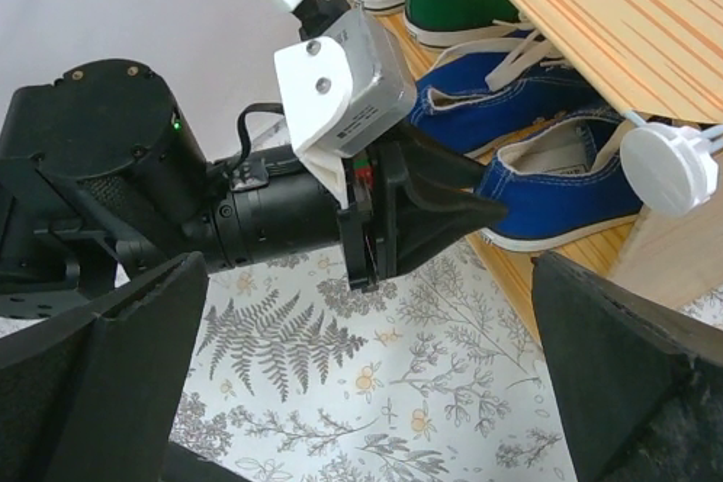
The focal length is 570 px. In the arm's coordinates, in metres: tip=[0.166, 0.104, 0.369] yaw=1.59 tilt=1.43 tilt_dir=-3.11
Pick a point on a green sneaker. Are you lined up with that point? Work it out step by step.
Green sneaker: pixel (456, 6)
Spot straight below the gripper: (428, 457)
Error right in the image ≈ 0.048 m
Error up in the image ≈ 0.303 m
Image right, in the arm's axes = (cos(yaw), sin(yaw)) = (cos(1.59), sin(1.59)) = (-0.019, 1.000)
Image up, in the arm's axes = (-sin(yaw), cos(yaw)) = (-1.000, -0.019)
Move = error right × image right + error up × image up = 0.048 × (-0.019, 1.000) + 0.303 × (-1.000, -0.019) = (-0.304, 0.042) m
New position = tip + move = (0.166, 0.104) + (-0.304, 0.042) = (-0.138, 0.146) m
Distance to move = √((-0.304)² + 0.042²) = 0.307 m
Lined up (within 0.02 m)? 0.307 ≥ 0.02, so no
